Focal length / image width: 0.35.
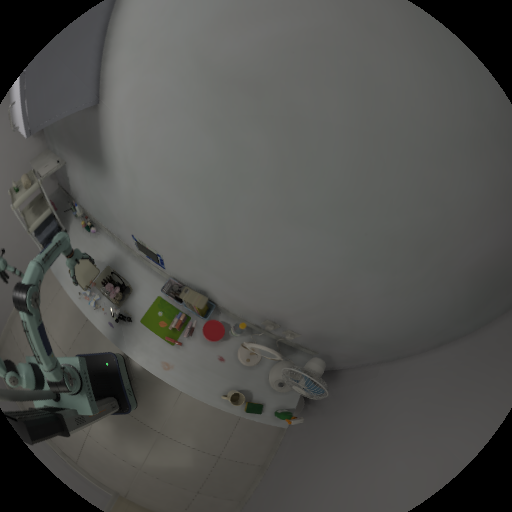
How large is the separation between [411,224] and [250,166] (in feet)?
1.24

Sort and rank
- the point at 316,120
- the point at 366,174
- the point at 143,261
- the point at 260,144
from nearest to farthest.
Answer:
the point at 316,120
the point at 366,174
the point at 260,144
the point at 143,261

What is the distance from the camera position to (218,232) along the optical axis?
1.802ft

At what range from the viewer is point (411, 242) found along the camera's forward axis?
0.31 meters

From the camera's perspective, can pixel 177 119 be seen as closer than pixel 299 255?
Yes

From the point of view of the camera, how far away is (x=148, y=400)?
1.04 meters

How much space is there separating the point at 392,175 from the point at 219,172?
37.7 cm

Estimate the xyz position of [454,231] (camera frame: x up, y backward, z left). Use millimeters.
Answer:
(57, -226, -458)

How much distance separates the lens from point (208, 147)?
35.1 centimetres

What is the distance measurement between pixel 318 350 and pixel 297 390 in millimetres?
378

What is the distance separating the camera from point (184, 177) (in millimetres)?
438

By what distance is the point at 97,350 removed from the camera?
107.7 centimetres

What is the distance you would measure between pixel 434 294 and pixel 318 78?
2.126 feet

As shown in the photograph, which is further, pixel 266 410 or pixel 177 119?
pixel 266 410

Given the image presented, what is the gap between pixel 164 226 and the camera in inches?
25.51

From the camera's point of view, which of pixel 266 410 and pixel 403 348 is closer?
pixel 403 348

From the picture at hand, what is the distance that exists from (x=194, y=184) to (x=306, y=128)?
0.32 m

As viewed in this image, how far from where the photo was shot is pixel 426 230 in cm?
27.0

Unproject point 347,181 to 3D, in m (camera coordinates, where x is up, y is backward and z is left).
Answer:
(0.144, -0.296, -0.177)

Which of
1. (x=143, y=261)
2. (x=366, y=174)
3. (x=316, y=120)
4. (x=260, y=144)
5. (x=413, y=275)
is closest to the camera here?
(x=316, y=120)

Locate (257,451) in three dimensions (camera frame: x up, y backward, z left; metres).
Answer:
(-1.925, -1.005, -0.015)

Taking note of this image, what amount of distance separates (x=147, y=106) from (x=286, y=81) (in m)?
0.37

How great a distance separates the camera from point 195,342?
2.901 ft
